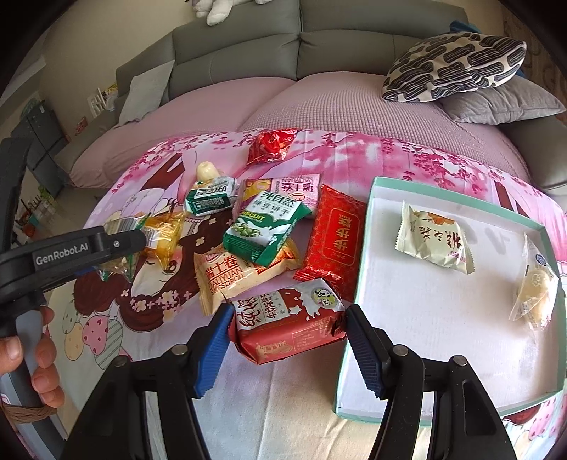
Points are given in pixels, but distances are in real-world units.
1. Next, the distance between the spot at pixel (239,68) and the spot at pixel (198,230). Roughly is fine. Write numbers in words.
Nine hundred twenty millimetres
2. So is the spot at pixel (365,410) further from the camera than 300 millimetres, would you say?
No
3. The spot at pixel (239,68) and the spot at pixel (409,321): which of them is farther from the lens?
The spot at pixel (239,68)
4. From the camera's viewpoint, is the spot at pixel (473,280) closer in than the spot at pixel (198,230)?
Yes
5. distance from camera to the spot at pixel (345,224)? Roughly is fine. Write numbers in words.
Two hundred nine millimetres
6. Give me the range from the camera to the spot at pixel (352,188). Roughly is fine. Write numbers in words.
Two hundred fifty-five millimetres
